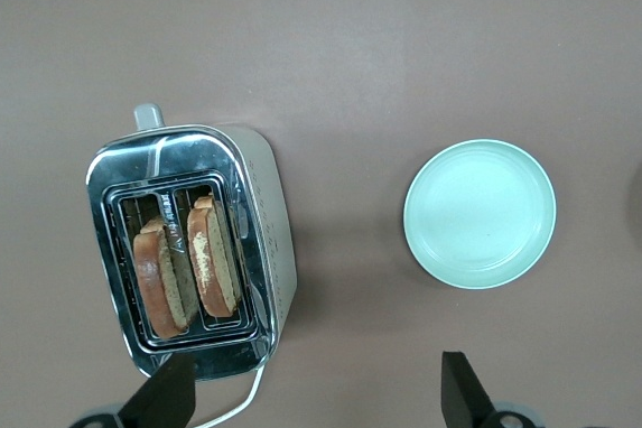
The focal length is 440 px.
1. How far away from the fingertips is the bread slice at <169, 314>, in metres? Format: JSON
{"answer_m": 0.265}
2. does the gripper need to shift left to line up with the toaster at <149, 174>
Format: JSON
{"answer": true}
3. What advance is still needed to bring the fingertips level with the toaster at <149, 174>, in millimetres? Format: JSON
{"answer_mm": 234}
